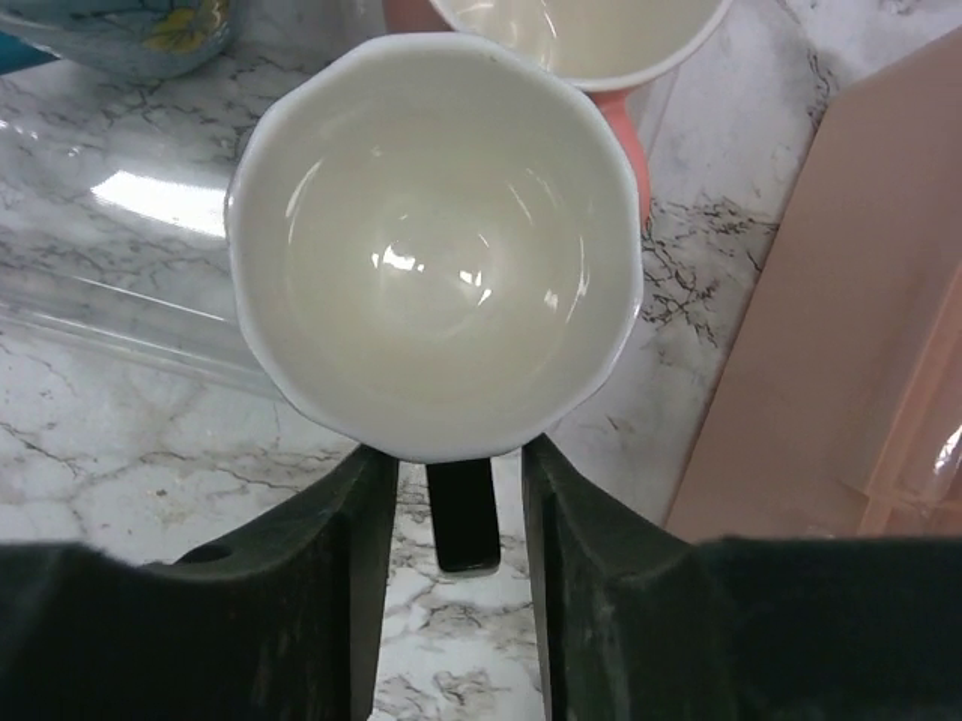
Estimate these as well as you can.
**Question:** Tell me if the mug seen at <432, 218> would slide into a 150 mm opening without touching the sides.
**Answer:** Yes

